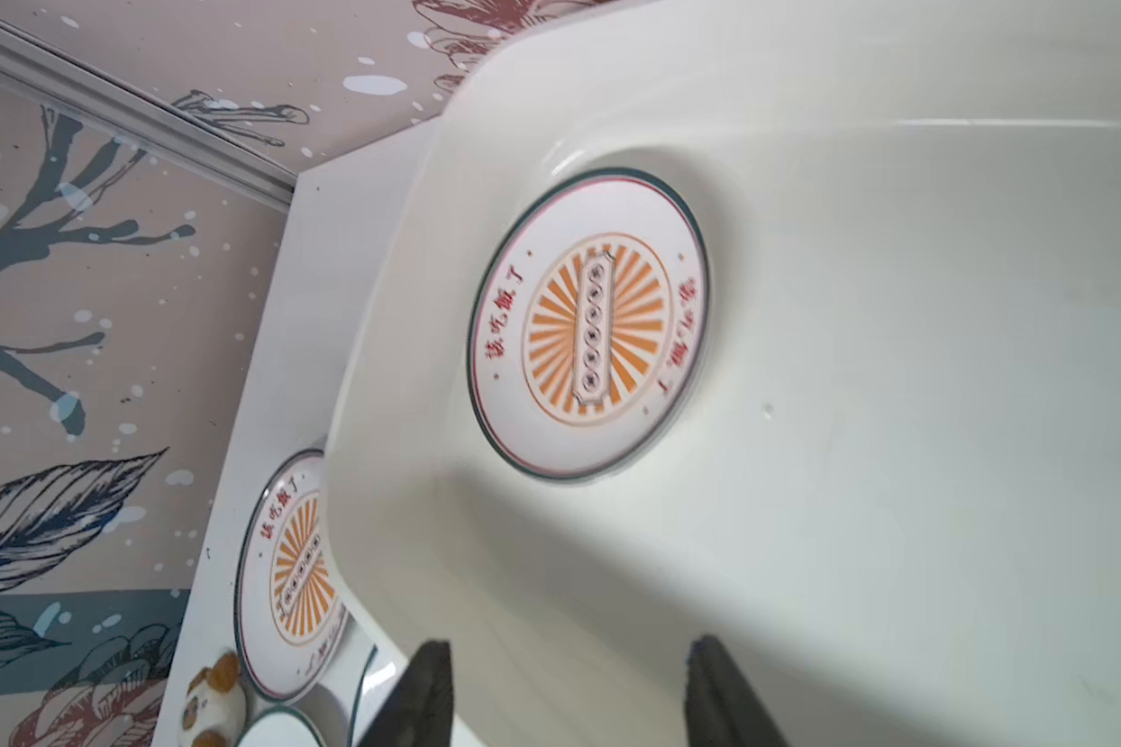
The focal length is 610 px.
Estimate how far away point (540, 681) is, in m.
0.293
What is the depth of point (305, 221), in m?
0.692
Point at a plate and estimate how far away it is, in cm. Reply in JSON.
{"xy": [294, 615], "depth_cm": 49.3}
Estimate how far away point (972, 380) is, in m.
0.245
